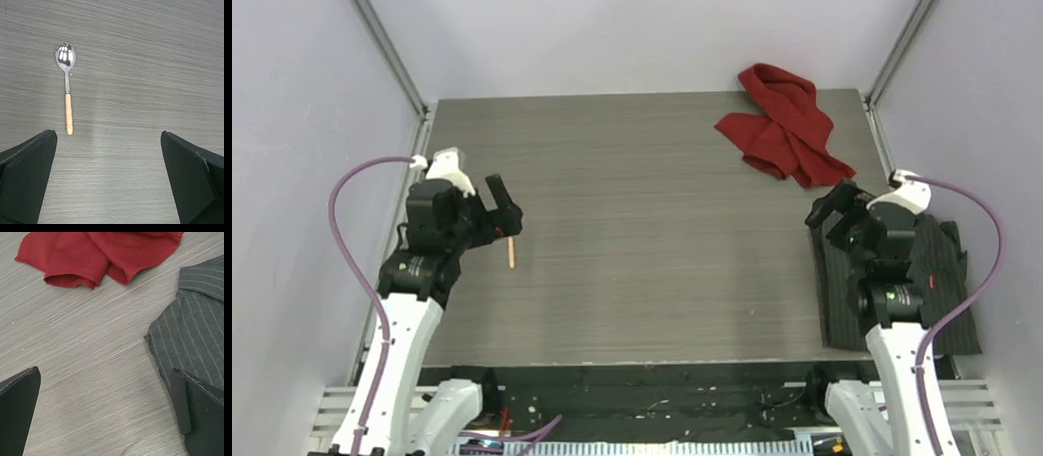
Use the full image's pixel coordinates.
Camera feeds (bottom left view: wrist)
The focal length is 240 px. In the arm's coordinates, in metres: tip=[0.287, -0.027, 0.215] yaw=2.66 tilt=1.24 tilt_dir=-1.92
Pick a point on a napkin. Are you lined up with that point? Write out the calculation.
Napkin: pixel (123, 249)
Going straight down, the gripper lands at: (156, 405)
Offset right in the image ≈ -0.035 m
Offset up in the image ≈ 0.257 m
Image right, in the arm's axes = (cos(yaw), sin(yaw)) = (cos(2.66), sin(2.66)) = (-0.886, 0.463)
Image up, in the arm's axes = (-sin(yaw), cos(yaw)) = (-0.463, -0.886)
Move = offset right * image right + offset up * image up = -0.035 * (-0.886, 0.463) + 0.257 * (-0.463, -0.886) = (-0.088, -0.244) m
Goal = tip + move = (0.287, -0.027) + (-0.088, -0.244) = (0.199, -0.271) m
Length of the move = sqrt((-0.088)^2 + (-0.244)^2) = 0.259 m
Lined up (within 0.02 m)? 0.259 >= 0.02, so no
